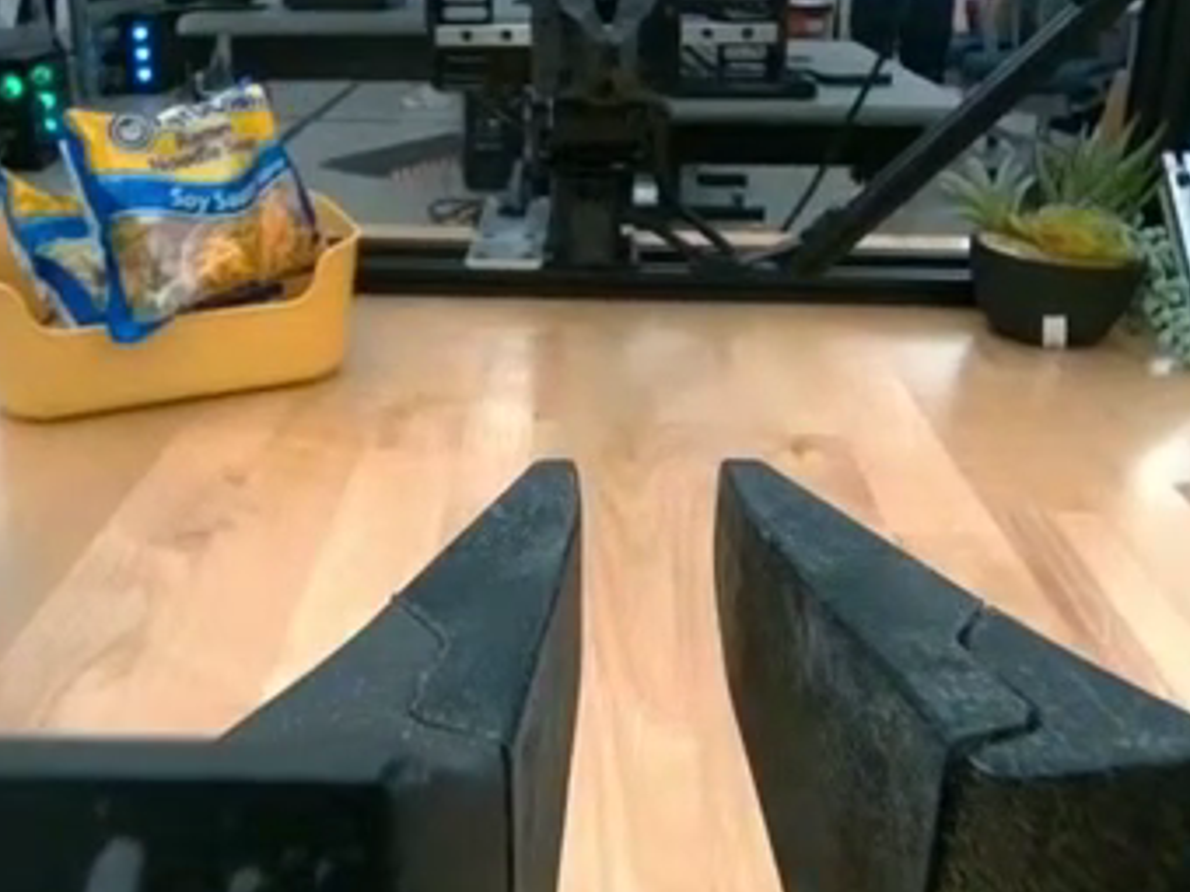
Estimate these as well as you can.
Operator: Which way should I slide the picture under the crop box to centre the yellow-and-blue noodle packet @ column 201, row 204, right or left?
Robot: Right.
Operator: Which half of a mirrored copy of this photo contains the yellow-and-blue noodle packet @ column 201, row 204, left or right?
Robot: Right.
